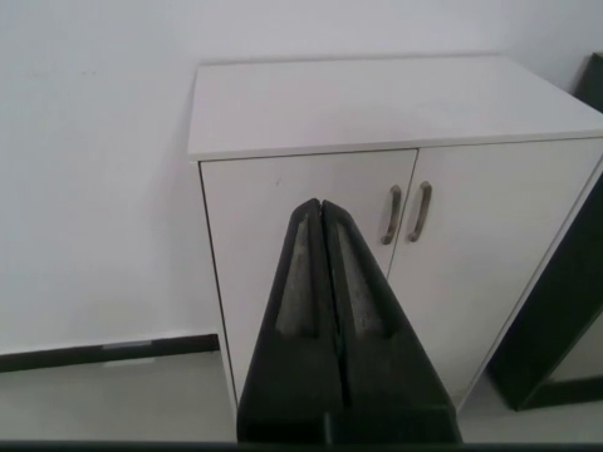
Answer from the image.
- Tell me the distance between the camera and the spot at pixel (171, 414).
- approx. 101.4 cm
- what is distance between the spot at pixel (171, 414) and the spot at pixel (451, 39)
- approx. 103.3 cm
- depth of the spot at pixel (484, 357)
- approx. 86.8 cm
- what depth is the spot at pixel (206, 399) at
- approx. 104.4 cm
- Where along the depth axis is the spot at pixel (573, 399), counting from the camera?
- approx. 107.1 cm
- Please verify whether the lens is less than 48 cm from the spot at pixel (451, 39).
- no
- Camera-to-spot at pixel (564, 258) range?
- approx. 85.0 cm
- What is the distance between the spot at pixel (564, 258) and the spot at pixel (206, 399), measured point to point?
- approx. 89.6 cm
